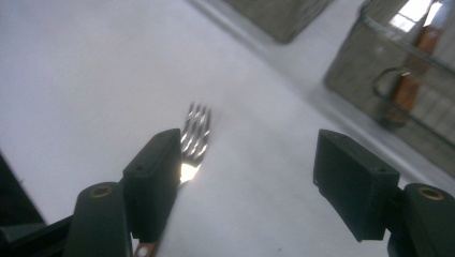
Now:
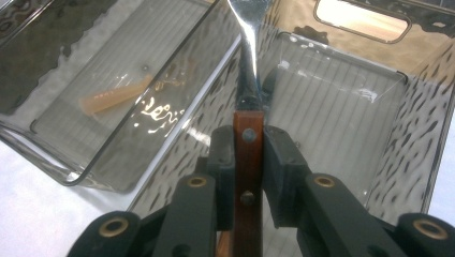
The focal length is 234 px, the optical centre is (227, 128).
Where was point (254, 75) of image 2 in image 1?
moved
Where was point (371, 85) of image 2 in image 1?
out of view
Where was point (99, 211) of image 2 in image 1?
[252, 54]
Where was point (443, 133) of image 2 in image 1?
out of view
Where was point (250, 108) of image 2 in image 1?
moved
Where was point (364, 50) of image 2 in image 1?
out of view
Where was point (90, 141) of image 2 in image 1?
out of view
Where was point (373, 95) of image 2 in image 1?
out of view
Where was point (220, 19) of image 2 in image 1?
out of view
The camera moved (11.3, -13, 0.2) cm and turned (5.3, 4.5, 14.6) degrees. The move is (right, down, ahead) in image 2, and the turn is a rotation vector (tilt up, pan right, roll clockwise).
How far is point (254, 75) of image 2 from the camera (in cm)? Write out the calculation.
Match in image 1: it moved, so can't triangulate
Depth ≈ 8.9 cm
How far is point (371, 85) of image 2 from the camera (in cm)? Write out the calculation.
Match in image 1: out of view, so can't triangulate
Depth ≈ 24.5 cm
